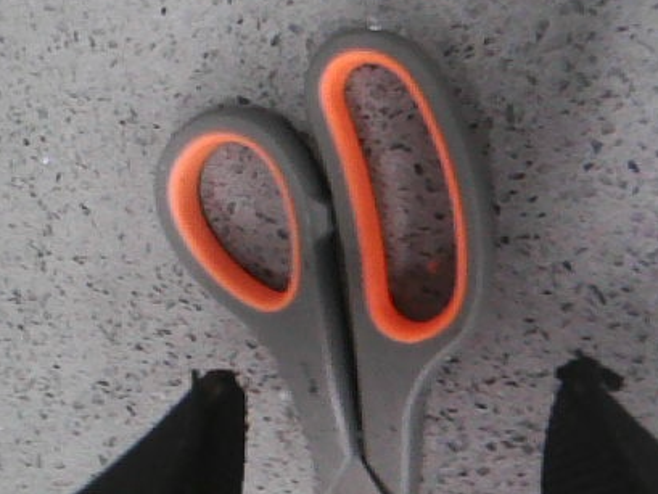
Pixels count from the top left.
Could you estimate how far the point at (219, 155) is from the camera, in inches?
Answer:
8 inches
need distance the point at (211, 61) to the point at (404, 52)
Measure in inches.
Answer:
2 inches
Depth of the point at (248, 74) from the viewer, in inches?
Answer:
8 inches
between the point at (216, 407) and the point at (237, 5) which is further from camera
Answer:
the point at (237, 5)
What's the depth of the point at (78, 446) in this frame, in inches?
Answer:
9 inches
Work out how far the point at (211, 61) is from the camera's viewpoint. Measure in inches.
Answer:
8 inches
